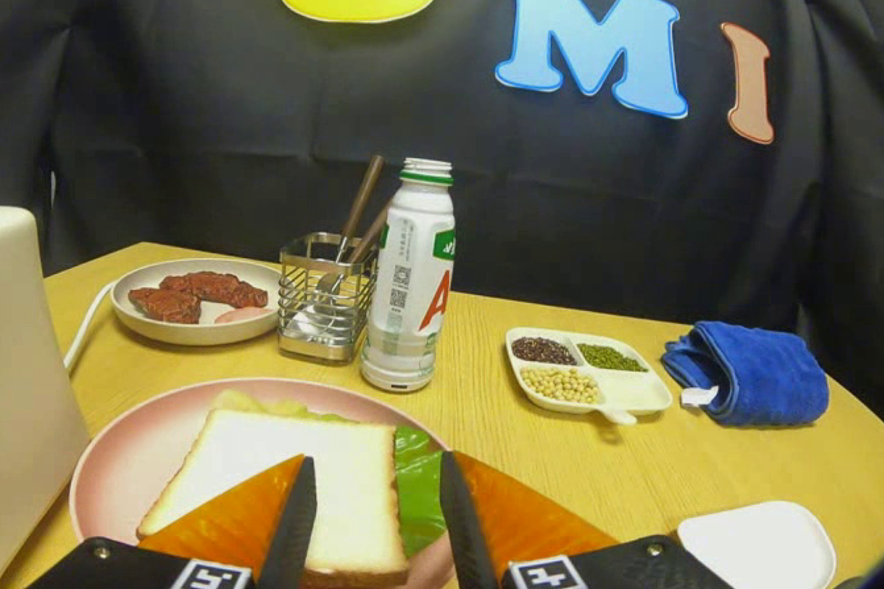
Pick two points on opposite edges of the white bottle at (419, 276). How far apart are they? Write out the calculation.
Real span ≈ 5.8 cm
Opposite edges: (377, 269), (451, 282)
Apparent span = √((451 − 377)² + (282 − 269)²) = 75 px
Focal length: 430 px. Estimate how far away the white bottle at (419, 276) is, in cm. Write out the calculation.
Distance = focal length × real span ÷ apparent span = 430 × 5.8 ÷ 75 = 33.3 cm
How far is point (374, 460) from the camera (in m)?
0.19
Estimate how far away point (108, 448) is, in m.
0.18
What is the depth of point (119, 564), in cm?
6.0
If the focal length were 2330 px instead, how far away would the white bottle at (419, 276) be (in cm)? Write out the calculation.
Distance = focal length × real span ÷ apparent span = 2330 × 5.8 ÷ 75 = 180.2 cm
